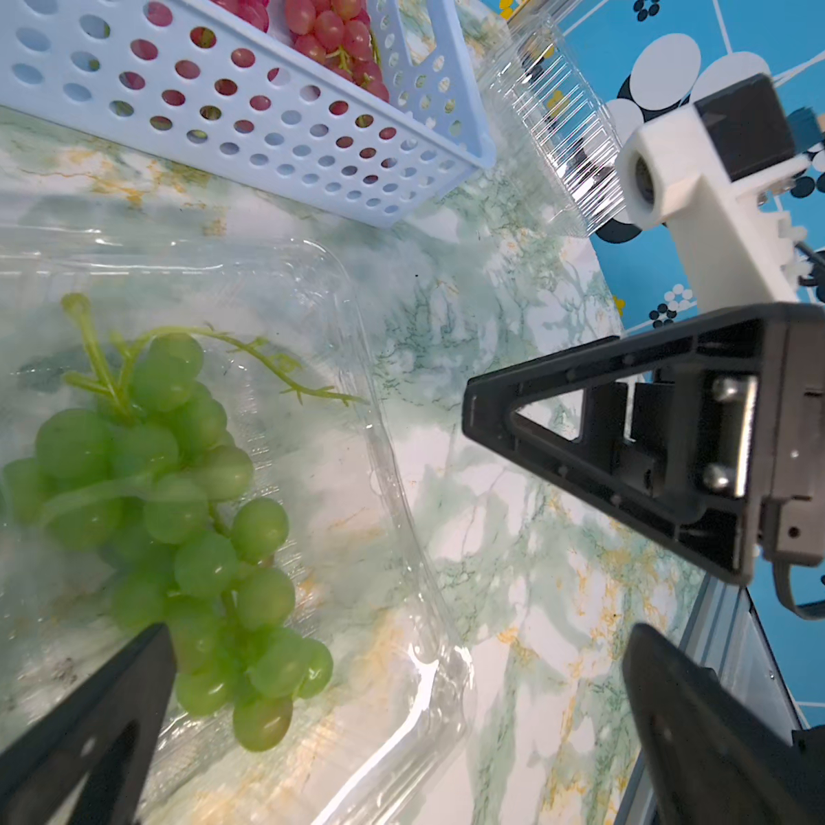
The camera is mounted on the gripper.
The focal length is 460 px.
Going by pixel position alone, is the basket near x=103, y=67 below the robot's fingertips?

no

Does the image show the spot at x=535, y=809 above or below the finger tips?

below

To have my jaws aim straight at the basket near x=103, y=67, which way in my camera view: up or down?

up

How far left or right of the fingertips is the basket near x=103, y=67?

10.3 cm left

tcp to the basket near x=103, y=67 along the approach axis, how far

13.6 cm

